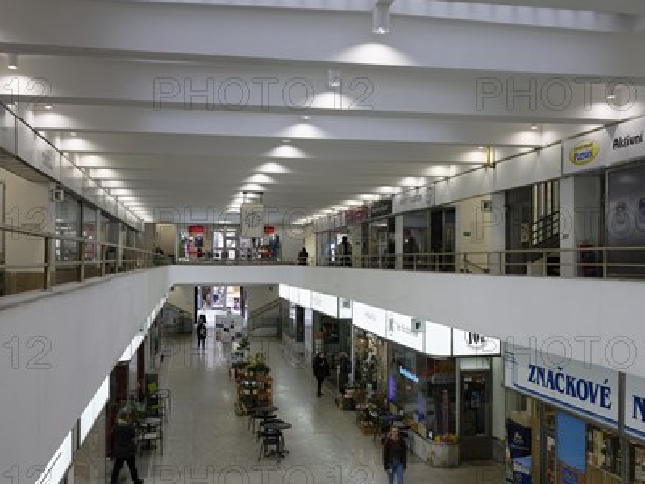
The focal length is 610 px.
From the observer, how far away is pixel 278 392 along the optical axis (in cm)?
2045

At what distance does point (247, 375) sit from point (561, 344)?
12.4 m

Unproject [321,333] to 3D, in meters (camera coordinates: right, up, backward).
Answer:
(-0.04, -3.70, -24.60)

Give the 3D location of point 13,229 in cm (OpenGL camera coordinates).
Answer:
(-173, 7, -339)

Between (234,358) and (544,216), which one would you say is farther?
(234,358)

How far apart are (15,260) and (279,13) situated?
6916mm

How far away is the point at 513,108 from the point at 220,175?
30.7 feet

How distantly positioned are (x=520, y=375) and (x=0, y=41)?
27.1ft

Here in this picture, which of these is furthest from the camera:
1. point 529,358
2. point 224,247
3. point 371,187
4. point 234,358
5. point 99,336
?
point 224,247

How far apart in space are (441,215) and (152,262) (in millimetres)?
9346

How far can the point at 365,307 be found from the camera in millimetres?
17165

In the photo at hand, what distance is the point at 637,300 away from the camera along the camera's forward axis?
593 centimetres

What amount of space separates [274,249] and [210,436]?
56.3 feet

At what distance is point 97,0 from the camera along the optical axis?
6.20m

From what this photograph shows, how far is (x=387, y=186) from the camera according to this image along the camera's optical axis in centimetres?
1954

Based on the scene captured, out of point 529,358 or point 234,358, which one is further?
point 234,358

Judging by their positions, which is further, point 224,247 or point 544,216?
point 224,247

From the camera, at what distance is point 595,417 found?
307 inches

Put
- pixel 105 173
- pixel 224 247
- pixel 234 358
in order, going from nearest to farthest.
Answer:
pixel 105 173 → pixel 234 358 → pixel 224 247

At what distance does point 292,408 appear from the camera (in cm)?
1799

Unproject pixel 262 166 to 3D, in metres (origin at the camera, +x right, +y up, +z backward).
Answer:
(-1.54, 1.89, -15.57)

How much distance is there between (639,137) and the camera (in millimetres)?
9536

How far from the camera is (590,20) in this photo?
7.16 meters
